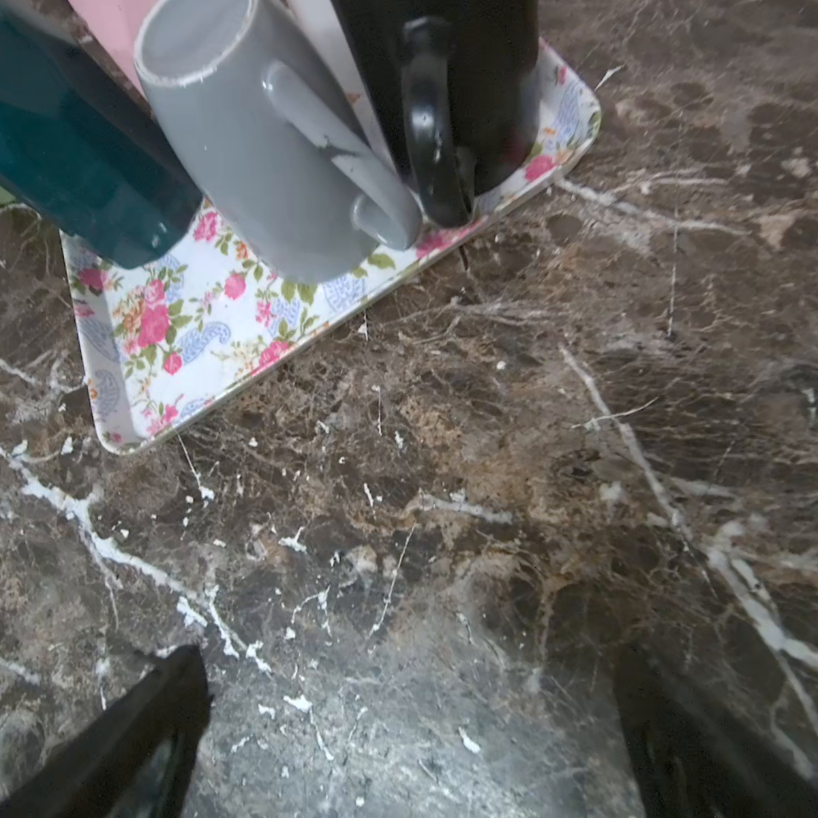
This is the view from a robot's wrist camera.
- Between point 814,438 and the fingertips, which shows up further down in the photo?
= the fingertips
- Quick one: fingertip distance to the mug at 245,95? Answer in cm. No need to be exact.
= 18
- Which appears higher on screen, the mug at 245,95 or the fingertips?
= the mug at 245,95
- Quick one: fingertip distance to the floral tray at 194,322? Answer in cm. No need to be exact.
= 23
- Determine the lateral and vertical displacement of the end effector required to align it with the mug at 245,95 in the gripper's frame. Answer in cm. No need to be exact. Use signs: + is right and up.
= -6, 11
